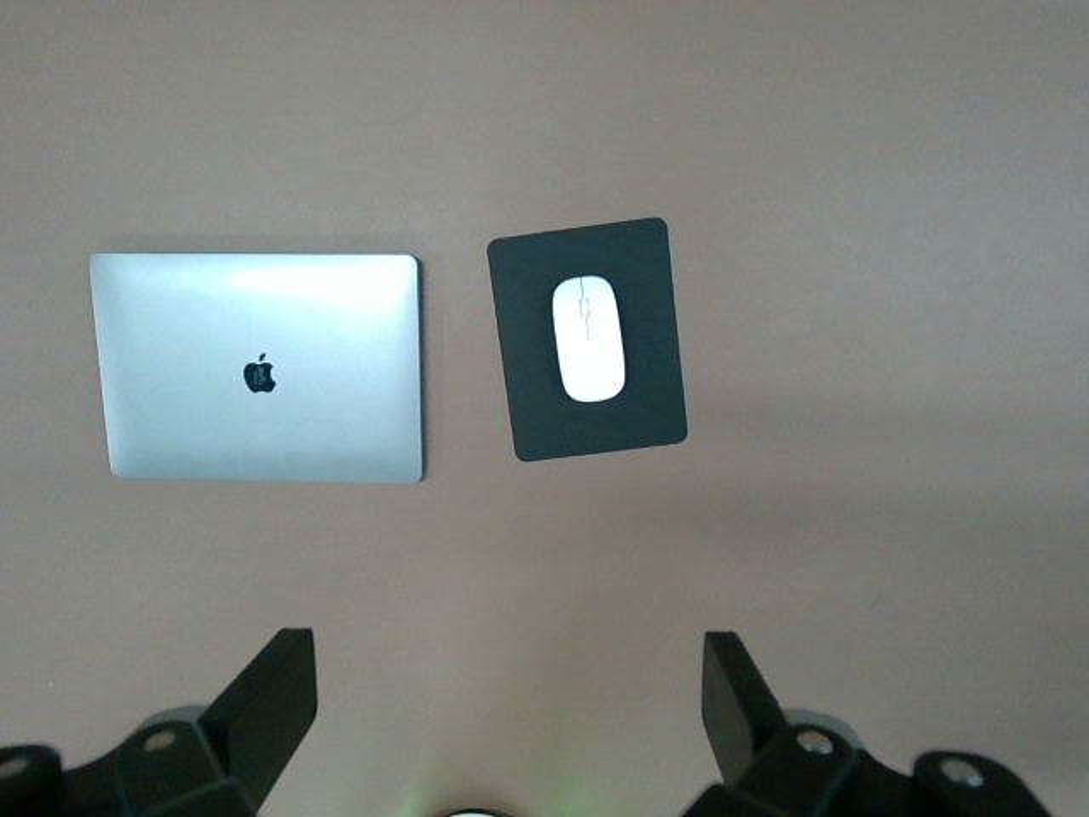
> Tell me which is wider in reality: the mouse or the silver laptop.
The silver laptop
> In the photo, does the mouse lie right or left of the silver laptop?
Right
